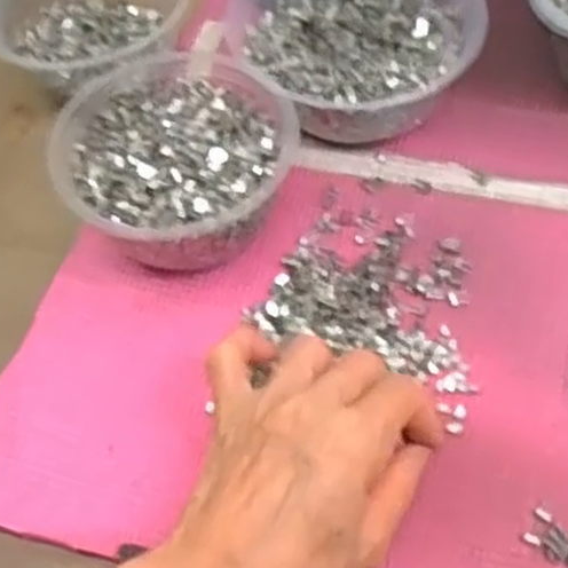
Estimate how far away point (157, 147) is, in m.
0.430
